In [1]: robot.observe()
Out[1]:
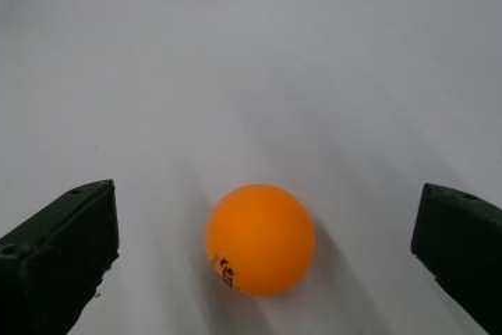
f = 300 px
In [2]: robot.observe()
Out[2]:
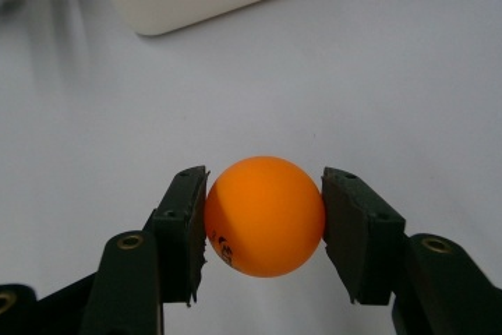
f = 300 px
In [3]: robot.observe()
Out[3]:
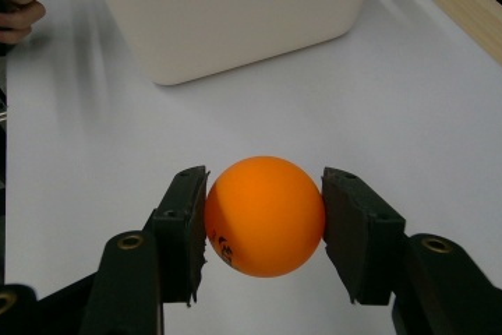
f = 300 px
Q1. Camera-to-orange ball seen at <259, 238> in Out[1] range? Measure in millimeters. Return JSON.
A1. {"estimate_mm": 99}

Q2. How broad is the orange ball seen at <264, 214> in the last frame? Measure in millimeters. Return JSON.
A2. {"estimate_mm": 33}

